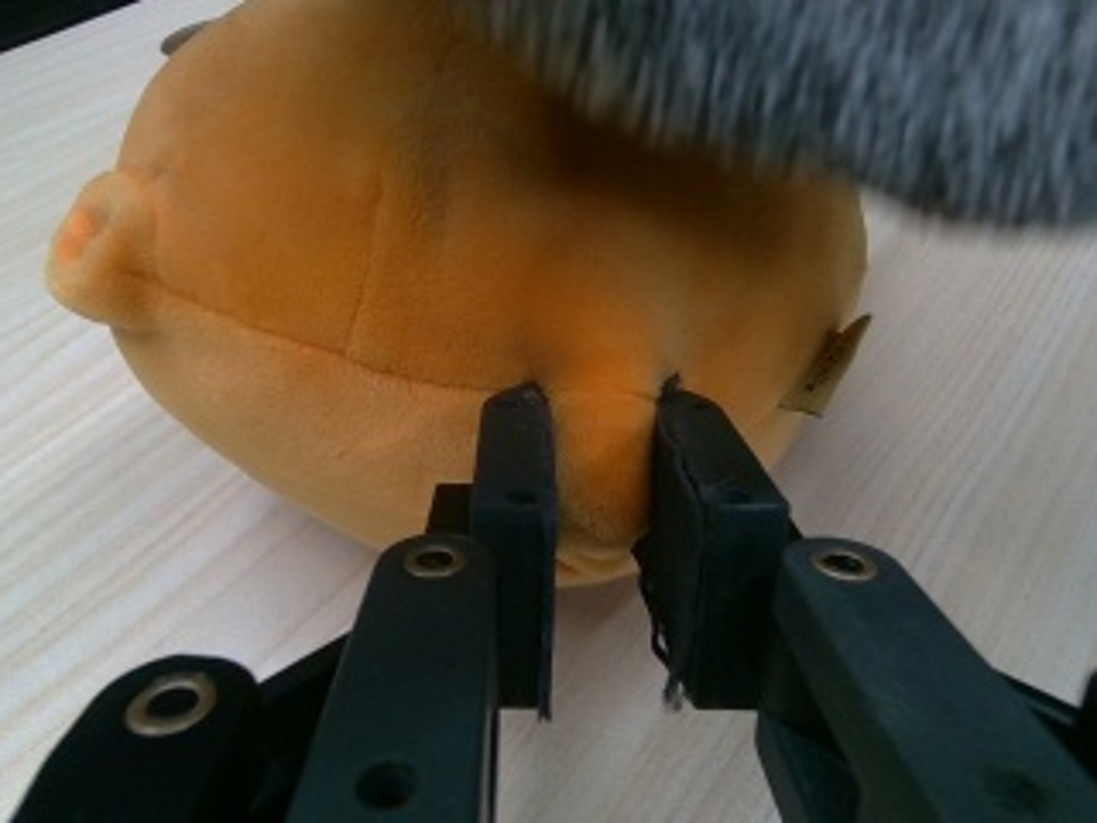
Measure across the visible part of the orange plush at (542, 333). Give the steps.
Actual size: about 11.4 cm
Edges: (125, 144), (784, 443)
Size in pixels = sqrt((784 - 125)^2 + (443 - 144)^2) = 724 px
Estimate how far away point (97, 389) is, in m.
0.202
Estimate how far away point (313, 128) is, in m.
0.089
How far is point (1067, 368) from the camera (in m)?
0.185
